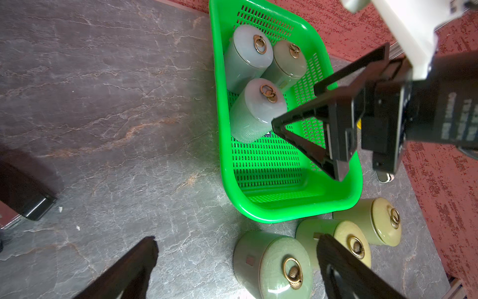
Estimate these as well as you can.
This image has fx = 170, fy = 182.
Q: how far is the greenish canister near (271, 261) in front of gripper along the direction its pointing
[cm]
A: 5.8
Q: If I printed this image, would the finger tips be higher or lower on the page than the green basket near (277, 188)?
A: lower
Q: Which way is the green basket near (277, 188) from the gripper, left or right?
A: right
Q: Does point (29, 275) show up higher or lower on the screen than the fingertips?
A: lower
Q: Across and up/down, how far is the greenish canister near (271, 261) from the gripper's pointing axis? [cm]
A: right: 4.1 / down: 11.2
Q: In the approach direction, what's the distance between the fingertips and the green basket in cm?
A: 19.9
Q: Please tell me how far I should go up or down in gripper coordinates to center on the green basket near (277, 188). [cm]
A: down: 12.7
